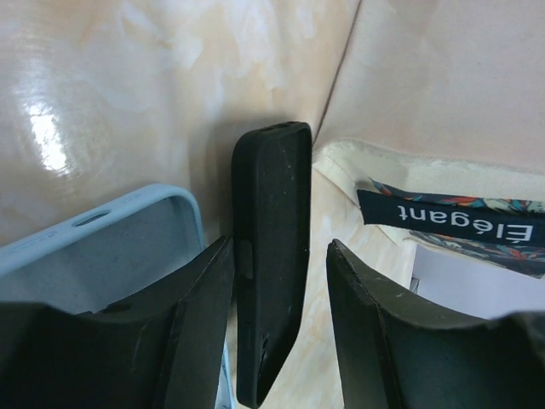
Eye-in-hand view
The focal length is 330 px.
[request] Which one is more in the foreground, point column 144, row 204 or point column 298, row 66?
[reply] point column 144, row 204
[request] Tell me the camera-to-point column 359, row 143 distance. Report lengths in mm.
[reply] 195 mm
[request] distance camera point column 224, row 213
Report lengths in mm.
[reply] 157 mm
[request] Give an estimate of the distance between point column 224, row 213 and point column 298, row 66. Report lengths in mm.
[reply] 91 mm
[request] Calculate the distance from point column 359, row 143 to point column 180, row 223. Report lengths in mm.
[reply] 115 mm
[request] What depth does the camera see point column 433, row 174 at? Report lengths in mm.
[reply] 194 mm
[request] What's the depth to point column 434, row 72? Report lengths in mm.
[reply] 194 mm
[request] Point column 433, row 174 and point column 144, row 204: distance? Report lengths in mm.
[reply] 160 mm
